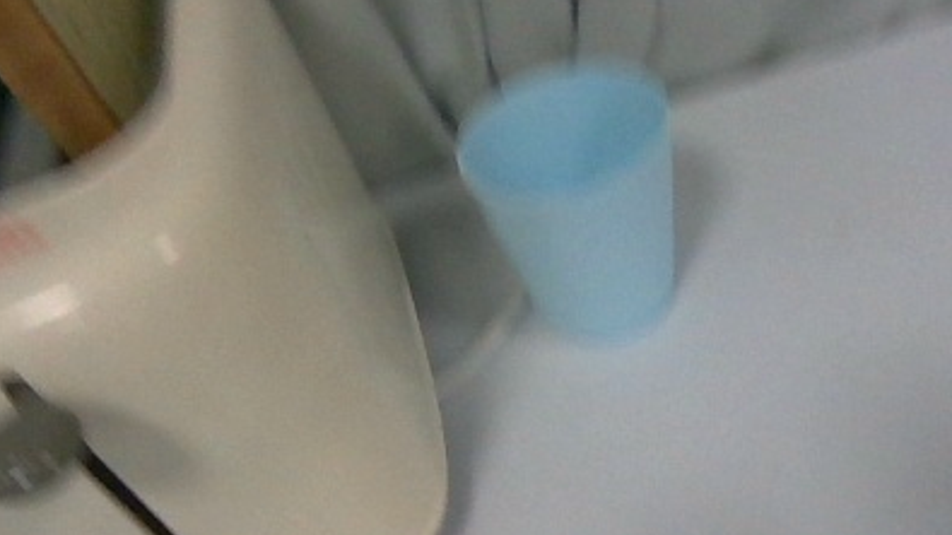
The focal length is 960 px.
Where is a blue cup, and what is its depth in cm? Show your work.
Pixel: (565, 155)
Edges: (562, 69), (570, 334)
Span in the image = √((570 - 562)² + (334 - 69)²) = 265 px
Physical span ≈ 11.1 cm
Distance = focal length · physical span / span in the image = 960 · 11.1 / 265 = 40.2 cm
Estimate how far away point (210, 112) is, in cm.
25.2
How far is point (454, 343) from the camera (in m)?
0.447
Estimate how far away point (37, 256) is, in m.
0.224
